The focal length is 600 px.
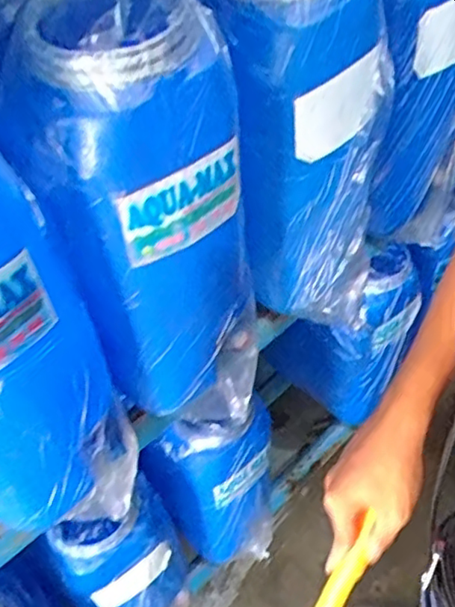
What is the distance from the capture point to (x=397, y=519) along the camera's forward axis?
1.566ft

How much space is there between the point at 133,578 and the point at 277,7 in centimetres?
73.5

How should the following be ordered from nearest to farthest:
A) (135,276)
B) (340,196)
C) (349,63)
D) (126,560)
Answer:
(135,276)
(349,63)
(340,196)
(126,560)

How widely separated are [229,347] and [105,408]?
0.170 m

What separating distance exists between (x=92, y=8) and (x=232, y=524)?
2.643ft

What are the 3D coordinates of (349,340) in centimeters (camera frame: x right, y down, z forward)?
(21.0, 6.5, 103.9)

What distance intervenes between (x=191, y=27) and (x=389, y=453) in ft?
1.154

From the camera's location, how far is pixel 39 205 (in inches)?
17.80

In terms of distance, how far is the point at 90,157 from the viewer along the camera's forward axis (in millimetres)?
438

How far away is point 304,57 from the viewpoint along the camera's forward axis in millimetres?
541

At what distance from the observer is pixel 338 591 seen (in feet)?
1.745

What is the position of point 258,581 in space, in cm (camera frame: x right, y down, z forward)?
(6.6, 60.2, 126.2)

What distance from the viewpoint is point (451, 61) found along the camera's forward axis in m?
0.714

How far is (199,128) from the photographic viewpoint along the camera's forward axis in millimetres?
470

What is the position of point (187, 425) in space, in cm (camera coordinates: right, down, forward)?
(-5.5, 16.8, 81.2)

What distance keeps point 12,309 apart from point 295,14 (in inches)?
13.21

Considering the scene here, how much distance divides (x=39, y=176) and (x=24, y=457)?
0.781 feet

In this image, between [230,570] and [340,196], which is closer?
[340,196]

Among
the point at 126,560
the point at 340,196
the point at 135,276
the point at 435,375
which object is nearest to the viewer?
the point at 435,375

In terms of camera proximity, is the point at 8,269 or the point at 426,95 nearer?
the point at 8,269

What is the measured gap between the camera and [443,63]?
2.325 ft

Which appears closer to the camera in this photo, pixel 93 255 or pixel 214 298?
pixel 93 255

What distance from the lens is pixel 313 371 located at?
1124 mm
